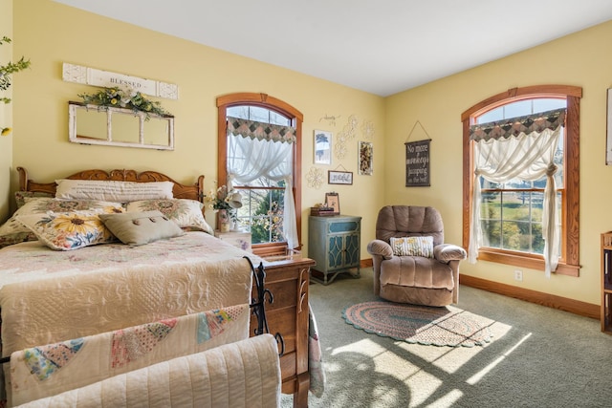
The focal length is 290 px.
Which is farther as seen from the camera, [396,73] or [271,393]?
[396,73]

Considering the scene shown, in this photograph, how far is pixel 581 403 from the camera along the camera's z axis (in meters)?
1.73

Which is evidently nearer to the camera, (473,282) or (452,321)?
(452,321)

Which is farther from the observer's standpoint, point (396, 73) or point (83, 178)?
point (396, 73)

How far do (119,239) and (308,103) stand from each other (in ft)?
10.4

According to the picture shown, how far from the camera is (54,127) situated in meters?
2.71

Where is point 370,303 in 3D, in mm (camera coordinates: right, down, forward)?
(724, 1116, 3307)

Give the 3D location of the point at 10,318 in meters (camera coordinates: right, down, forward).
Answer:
(-0.99, 0.39, 0.99)

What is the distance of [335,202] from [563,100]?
296 cm

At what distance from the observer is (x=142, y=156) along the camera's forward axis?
3096 millimetres

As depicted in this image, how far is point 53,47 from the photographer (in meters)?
2.69

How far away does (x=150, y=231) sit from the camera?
2014mm

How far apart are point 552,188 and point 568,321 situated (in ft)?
4.52

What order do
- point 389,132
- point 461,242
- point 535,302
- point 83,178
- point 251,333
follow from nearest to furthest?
point 251,333 → point 83,178 → point 535,302 → point 461,242 → point 389,132

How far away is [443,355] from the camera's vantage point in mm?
2252

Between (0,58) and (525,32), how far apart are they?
188 inches

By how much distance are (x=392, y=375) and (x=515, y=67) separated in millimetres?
3763

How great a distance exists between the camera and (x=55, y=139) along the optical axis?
2.71m

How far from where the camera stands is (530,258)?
3.46 metres

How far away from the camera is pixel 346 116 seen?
187 inches

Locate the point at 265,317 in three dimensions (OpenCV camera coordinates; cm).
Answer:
(-20, 55, 143)

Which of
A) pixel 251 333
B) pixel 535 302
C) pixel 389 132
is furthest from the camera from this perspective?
pixel 389 132

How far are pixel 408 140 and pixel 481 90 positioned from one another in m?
1.22
